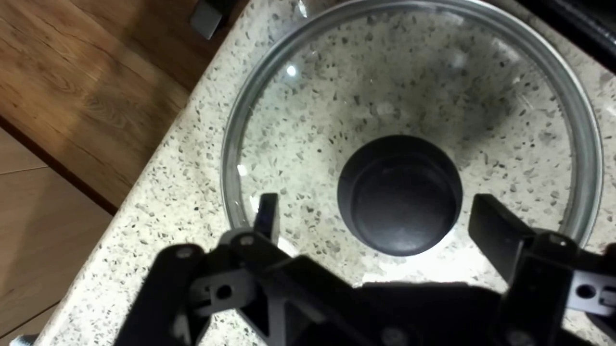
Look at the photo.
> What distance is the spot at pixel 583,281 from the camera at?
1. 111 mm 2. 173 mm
1. 111 mm
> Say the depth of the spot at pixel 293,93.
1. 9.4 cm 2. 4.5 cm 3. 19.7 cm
3. 19.7 cm
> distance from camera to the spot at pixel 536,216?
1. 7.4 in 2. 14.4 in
1. 7.4 in
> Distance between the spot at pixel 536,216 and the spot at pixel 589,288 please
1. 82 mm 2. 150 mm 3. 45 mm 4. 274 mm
1. 82 mm
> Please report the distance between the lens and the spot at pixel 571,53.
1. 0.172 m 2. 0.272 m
1. 0.172 m
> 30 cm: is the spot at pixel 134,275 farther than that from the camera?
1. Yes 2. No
2. No
